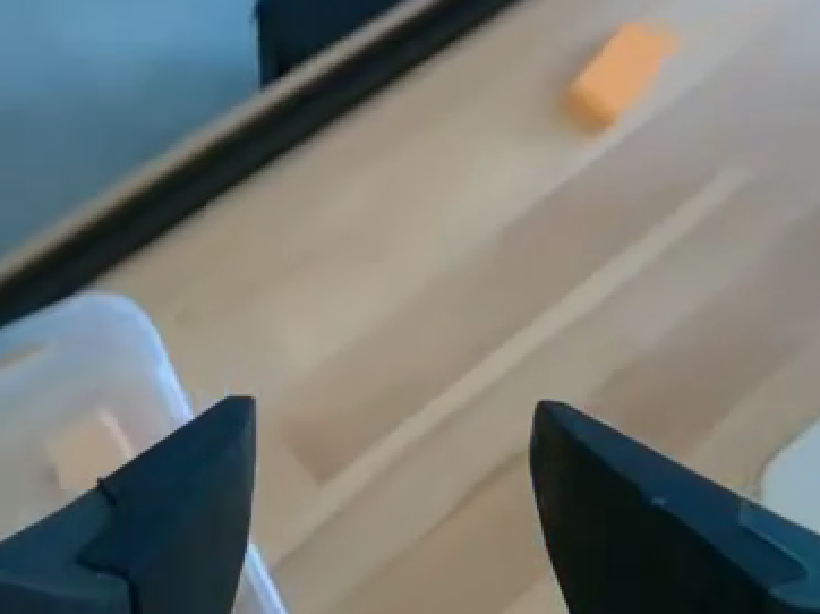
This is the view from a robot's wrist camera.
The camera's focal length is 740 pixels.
* **TCP approach offset of the orange block at pixel (619, 75):** 13.4 in.
* **L/R offset from the jaws to the orange block at pixel (619, 75):** Right: 6.3 in.
* **the orange block at pixel (619, 75) vertical alignment error from the tool axis, hand camera:** Up: 1.4 in.
